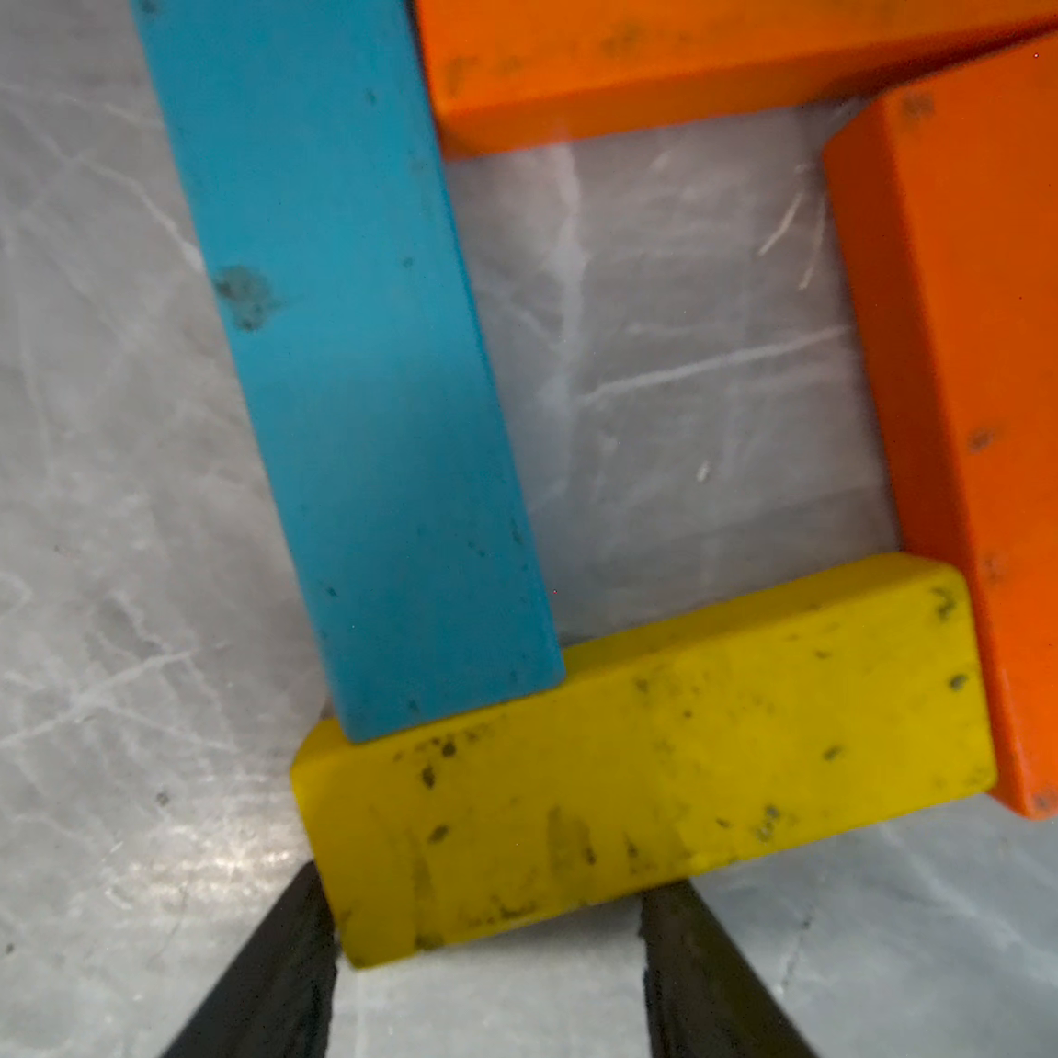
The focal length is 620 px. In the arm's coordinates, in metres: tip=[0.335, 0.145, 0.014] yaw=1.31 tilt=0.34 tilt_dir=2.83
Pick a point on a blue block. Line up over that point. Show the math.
Blue block: at (285, 82)
Going straight down, the gripper lands at: (494, 892)
Error right in the image ≈ -0.024 m
Error up in the image ≈ 0.100 m
Image right, in the arm's axes = (cos(yaw), sin(yaw)) = (cos(1.31), sin(1.31)) = (0.258, 0.966)
Image up, in the arm's axes = (-sin(yaw), cos(yaw)) = (-0.966, 0.258)
Move = error right * image right + error up * image up = -0.024 * (0.258, 0.966) + 0.100 * (-0.966, 0.258) = (-0.103, 0.003) m
Goal = tip + move = (0.335, 0.145) + (-0.103, 0.003) = (0.232, 0.148) m
Distance to move = sqrt((-0.103)^2 + 0.003^2) = 0.103 m
Lined up already (within 0.02 m)? 0.103 >= 0.02, so no
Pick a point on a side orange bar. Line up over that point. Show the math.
Side orange bar: at (984, 174)
Going straight down, the gripper lands at: (494, 892)
Error right in the image ≈ 0.059 m
Error up in the image ≈ 0.093 m
Image right, in the arm's axes = (cos(yaw), sin(yaw)) = (cos(1.31), sin(1.31)) = (0.258, 0.966)
Image up, in the arm's axes = (-sin(yaw), cos(yaw)) = (-0.966, 0.258)
Move = error right * image right + error up * image up = 0.059 * (0.258, 0.966) + 0.093 * (-0.966, 0.258) = (-0.075, 0.081) m
Goal = tip + move = (0.335, 0.145) + (-0.075, 0.081) = (0.260, 0.226) m
Distance to move = sqrt((-0.075)^2 + 0.081^2) = 0.110 m
Lined up already (within 0.02 m)? 0.110 >= 0.02, so no
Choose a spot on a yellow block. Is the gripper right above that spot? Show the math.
Yellow block: at (781, 718)
Going straight down, the gripper lands at: (494, 892)
Error right in the image ≈ 0.039 m
Error up in the image ≈ 0.030 m
Image right, in the arm's axes = (cos(yaw), sin(yaw)) = (cos(1.31), sin(1.31)) = (0.258, 0.966)
Image up, in the arm's axes = (-sin(yaw), cos(yaw)) = (-0.966, 0.258)
Move = error right * image right + error up * image up = 0.039 * (0.258, 0.966) + 0.030 * (-0.966, 0.258) = (-0.019, 0.045) m
Goal = tip + move = (0.335, 0.145) + (-0.019, 0.045) = (0.316, 0.190) m
Distance to move = sqrt((-0.019)^2 + 0.045^2) = 0.049 m
Lined up (within 0.02 m)? 0.049 >= 0.02, so no
